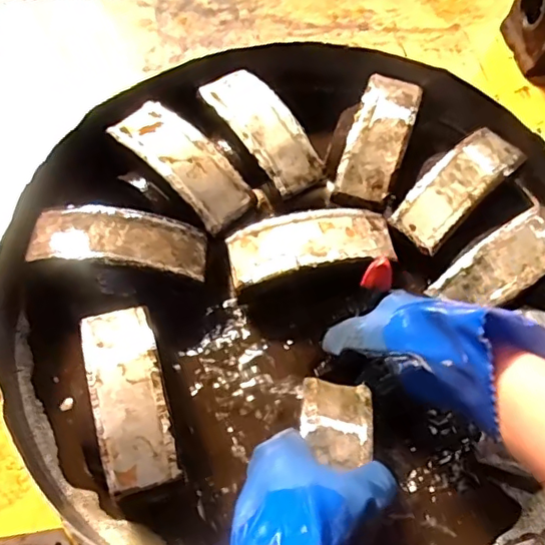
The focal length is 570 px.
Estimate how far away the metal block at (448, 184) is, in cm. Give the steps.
Edges: (503, 138), (407, 236)
Physical size ≈ 13.9 cm
Apparent size = sqrt((503 - 407)^2 + (236 - 138)^2) = 137 px
Distance from the camera = focal length * physical size / apparent size = 570 * 13.9 / 137 = 57.8 cm
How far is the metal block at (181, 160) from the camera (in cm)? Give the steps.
Edges: (132, 112), (239, 218)
Physical size ≈ 15.2 cm
Apparent size = sqrt((239 - 132)^2 + (218 - 112)^2) = 151 px
Distance from the camera = focal length * physical size / apparent size = 570 * 15.2 / 151 = 57.4 cm
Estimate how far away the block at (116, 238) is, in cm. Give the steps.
Edges: (33, 230), (206, 249)
Physical size ≈ 16.5 cm
Apparent size = sqrt((206 - 33)^2 + (249 - 230)^2) = 174 px
Distance from the camera = focal length * physical size / apparent size = 570 * 16.5 / 174 = 54.1 cm
